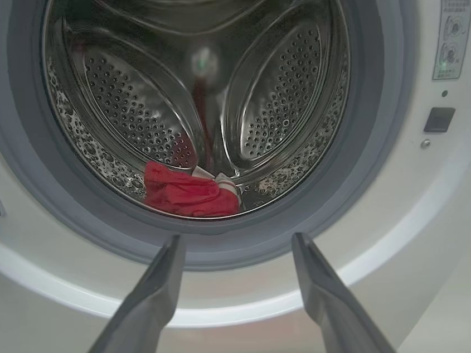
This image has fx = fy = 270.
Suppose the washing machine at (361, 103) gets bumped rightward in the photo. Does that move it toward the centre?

no

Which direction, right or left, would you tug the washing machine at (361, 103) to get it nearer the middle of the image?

left

